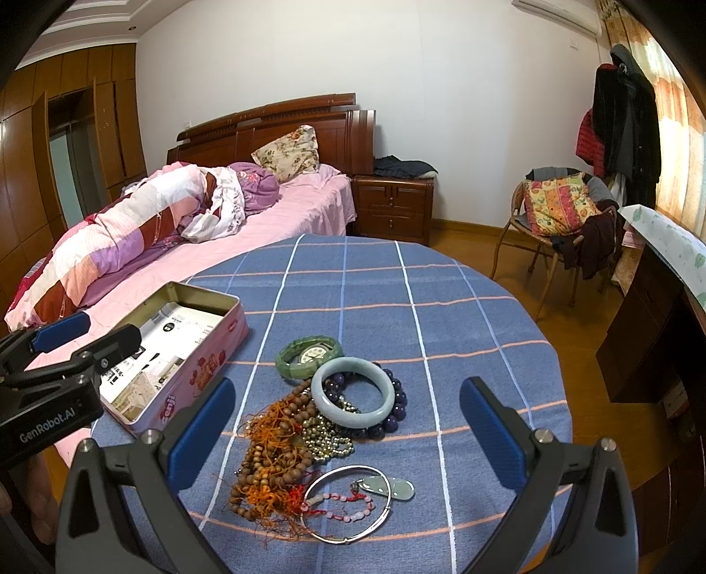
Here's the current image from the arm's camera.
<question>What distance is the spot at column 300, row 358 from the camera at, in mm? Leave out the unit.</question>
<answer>275</answer>
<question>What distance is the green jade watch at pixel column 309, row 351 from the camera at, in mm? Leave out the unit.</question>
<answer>278</answer>
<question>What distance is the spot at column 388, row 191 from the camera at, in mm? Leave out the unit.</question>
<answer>1605</answer>
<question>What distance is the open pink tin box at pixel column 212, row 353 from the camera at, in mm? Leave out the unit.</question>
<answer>260</answer>
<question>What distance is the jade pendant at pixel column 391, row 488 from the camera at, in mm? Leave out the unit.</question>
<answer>166</answer>
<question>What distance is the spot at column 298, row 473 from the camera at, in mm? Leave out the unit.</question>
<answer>170</answer>
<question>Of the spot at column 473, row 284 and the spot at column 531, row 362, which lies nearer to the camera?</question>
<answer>spot at column 531, row 362</answer>
